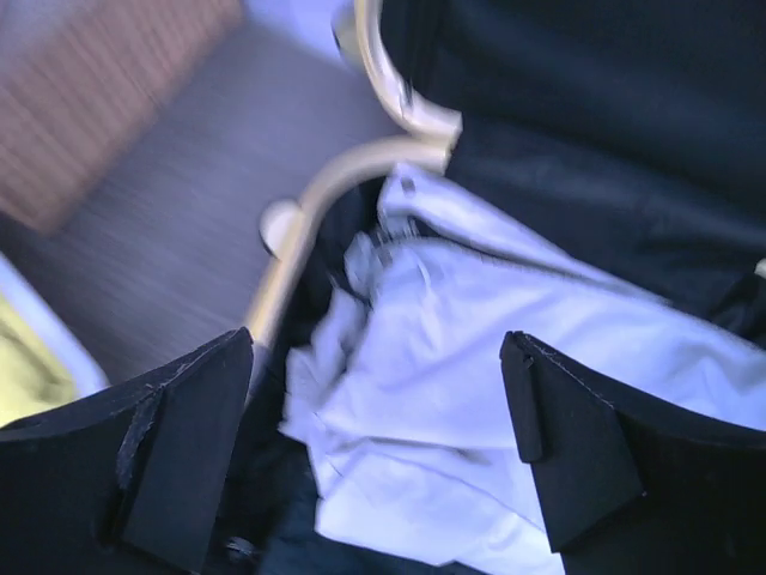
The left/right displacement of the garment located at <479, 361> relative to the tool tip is 7 cm to the right.
